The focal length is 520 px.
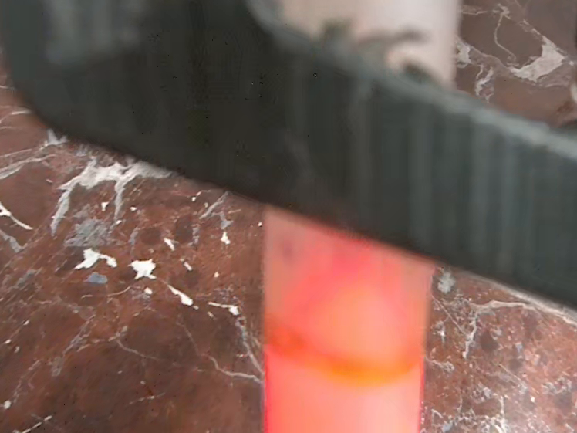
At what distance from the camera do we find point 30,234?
255 millimetres

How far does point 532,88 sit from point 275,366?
377 millimetres

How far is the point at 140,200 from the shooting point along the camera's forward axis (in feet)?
0.893

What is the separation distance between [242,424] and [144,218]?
104mm

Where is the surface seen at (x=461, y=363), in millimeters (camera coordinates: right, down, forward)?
(86, 66, 254)

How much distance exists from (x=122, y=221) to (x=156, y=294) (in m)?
0.040

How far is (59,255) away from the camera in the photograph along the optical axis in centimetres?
25.3

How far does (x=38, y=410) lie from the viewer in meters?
0.221

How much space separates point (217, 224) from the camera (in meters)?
0.272

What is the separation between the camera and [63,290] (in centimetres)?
24.5

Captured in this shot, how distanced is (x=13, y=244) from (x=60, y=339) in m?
0.050

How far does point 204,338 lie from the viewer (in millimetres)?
243

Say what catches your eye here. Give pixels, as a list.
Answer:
- red-pink pen [338, 431]

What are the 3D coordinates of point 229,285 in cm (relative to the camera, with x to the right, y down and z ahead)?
(-2.7, 3.0, 25.7)

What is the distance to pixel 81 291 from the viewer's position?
0.246m
